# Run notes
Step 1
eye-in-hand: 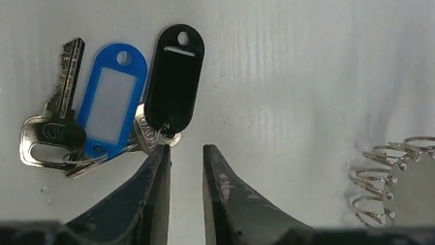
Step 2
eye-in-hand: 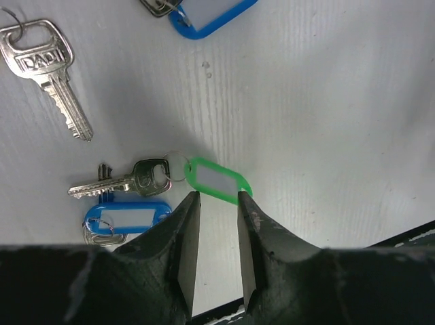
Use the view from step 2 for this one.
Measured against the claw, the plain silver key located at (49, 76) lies left.
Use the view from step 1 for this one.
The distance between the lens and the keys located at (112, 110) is 0.157 m.
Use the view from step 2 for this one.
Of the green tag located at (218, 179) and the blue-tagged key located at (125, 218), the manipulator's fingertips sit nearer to the green tag.
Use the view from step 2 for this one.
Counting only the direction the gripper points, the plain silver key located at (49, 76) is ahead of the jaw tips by 0.020 m.
